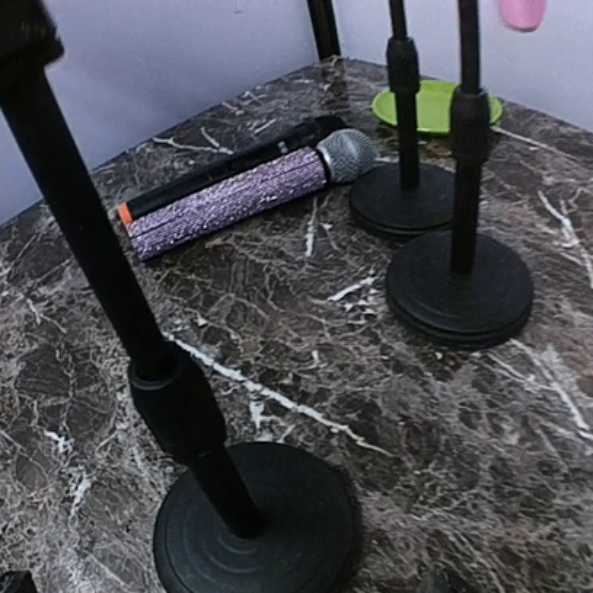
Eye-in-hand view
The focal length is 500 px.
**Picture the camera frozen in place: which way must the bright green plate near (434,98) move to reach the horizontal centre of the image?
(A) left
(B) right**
(A)

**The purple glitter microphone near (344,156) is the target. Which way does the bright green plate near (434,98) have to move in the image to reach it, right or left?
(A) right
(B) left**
(B)

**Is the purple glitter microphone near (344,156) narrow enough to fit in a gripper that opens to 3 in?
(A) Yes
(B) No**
(A)

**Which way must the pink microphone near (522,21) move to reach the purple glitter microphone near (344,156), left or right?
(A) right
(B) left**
(B)

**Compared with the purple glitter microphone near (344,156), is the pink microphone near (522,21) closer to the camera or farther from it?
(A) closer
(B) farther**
(A)

